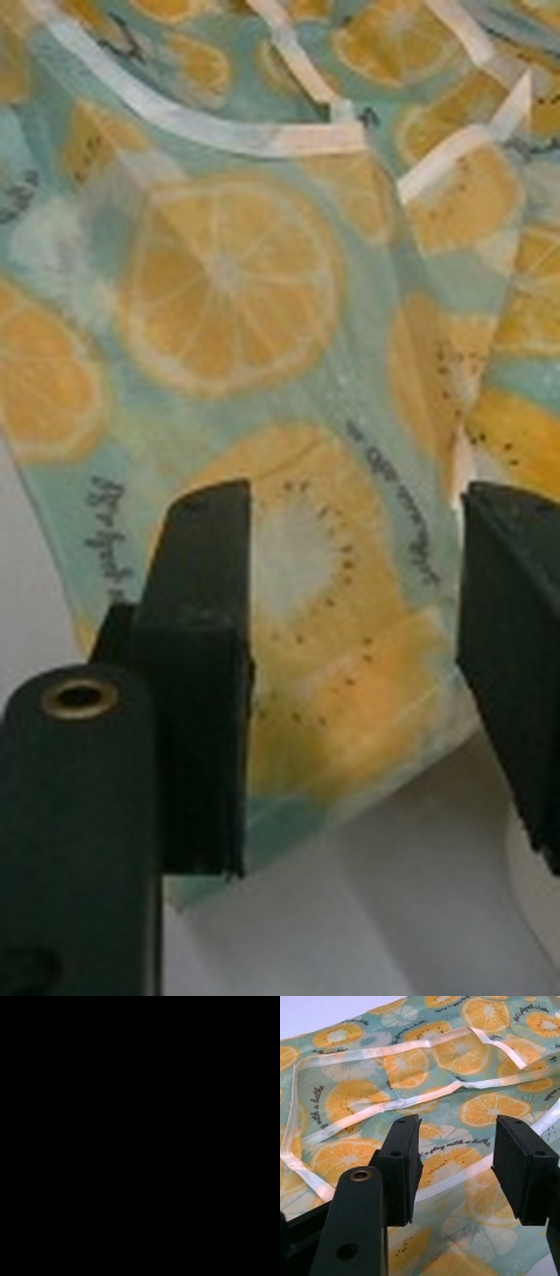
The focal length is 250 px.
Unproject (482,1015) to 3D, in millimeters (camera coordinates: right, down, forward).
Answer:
(60, -116, 238)

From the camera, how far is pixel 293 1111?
168 millimetres

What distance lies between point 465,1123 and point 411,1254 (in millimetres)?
97

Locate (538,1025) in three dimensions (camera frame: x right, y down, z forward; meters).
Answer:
(0.119, -0.111, 0.244)

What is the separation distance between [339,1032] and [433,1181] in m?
0.196

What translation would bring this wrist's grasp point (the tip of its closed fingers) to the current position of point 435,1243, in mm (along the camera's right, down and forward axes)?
(-11, 48, 18)

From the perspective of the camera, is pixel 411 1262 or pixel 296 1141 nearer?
pixel 411 1262

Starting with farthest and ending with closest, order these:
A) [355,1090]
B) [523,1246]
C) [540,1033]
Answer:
[540,1033], [355,1090], [523,1246]

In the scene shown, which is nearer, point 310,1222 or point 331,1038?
point 310,1222

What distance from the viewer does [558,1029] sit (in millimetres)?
240

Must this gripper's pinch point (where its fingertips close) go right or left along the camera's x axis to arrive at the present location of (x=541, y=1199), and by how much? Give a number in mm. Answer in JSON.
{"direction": "right", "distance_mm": 20}

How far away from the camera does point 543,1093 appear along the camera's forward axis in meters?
0.194

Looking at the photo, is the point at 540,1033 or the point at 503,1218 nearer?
the point at 503,1218

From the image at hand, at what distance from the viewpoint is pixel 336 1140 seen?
0.183m

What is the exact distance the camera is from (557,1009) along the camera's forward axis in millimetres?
267

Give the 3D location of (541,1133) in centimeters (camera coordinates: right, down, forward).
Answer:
(6.9, -0.2, 13.7)

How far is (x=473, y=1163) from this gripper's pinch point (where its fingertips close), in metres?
0.029

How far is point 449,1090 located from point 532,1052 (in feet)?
0.253

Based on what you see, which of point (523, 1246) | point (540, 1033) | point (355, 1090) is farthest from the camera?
point (540, 1033)

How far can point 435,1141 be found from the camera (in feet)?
0.575

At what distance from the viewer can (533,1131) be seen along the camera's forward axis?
0.297 ft

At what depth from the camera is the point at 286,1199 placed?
0.142m

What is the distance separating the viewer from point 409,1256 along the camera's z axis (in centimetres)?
12.7

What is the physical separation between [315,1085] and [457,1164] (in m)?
0.121

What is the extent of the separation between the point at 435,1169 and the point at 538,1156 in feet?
0.244

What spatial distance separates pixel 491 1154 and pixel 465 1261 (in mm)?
57

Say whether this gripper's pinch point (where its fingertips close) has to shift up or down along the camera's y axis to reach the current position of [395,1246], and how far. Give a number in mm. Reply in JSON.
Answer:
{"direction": "down", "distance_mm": 46}
